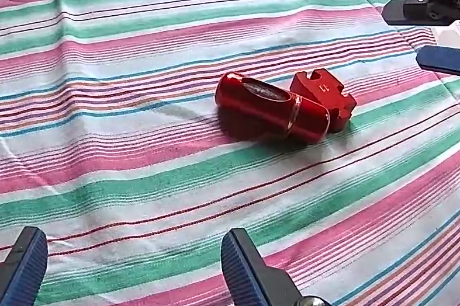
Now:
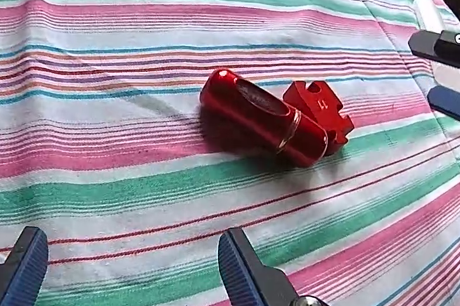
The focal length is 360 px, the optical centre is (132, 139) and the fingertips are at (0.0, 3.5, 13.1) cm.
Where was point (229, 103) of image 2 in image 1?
[239, 99]
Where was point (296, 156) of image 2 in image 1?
[304, 135]
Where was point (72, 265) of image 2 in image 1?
[124, 243]
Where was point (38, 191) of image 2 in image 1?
[91, 188]
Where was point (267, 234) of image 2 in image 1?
[288, 203]
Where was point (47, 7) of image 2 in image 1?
[78, 47]
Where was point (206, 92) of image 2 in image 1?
[219, 94]
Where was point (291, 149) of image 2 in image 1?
[299, 129]
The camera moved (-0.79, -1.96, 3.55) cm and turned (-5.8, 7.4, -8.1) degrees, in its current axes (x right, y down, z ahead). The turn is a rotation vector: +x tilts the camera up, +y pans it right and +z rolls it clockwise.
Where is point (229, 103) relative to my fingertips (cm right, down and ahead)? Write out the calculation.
In image 1: (239, 99)
Lens distortion: small
With the camera's turn undone = (239, 99) rotated by (5.8, -7.4, 8.1) degrees = (198, 76)
Shift in x = 198 − 229 = -31 px
Pixels from centre = 198 − 132 = 66 px
Depth = (focal length × move right − pixels from centre × move ahead) / shift = (360 × (-0.79) − 66 × 3.55) / (-31) = (-284.4 − 234.3) / (-31) = -518.7 / (-31) = 16.7 cm
Right of the camera = (x − centre x) × depth / focal length = (229 − 132) × 16.7 / 360 = 4.5 cm
Down from the camera = (y − centre y) × depth / focal length = (103 − 139) × 16.7 / 360 = -1.7 cm
Offset = (right, down, depth) − fingertips = (4.5, -1.7, 16.7) − (0.0, 3.5, 13.1) = (4.5, -5.2, 3.6) cm
If I closed now, would that point be between the fingertips? no
